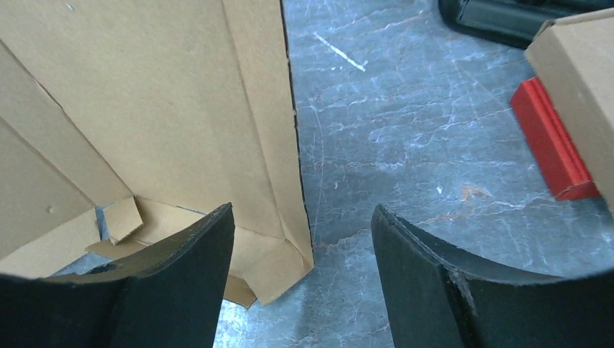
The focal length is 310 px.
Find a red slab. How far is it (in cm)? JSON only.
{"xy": [565, 174], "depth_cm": 19.1}
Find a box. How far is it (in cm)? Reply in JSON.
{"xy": [148, 130], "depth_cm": 16.7}
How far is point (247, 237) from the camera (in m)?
0.217
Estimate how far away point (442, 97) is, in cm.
25.1
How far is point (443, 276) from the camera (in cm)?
7.1
